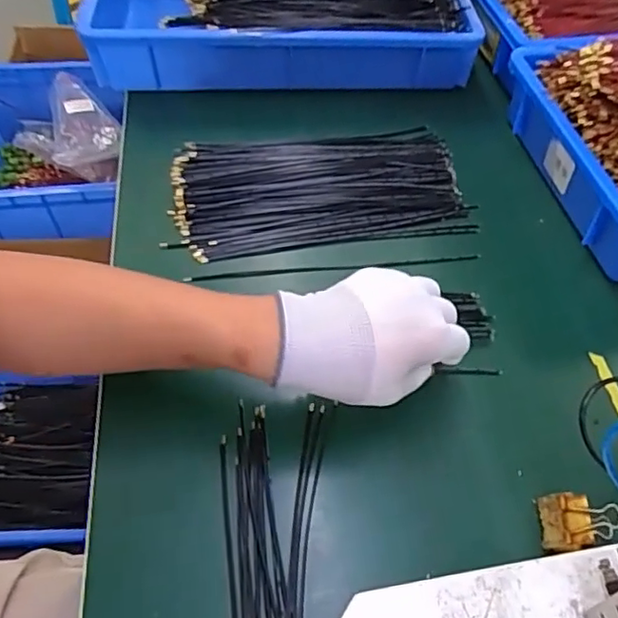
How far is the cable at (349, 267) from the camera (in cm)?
54.2
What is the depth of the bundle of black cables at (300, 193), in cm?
59.2
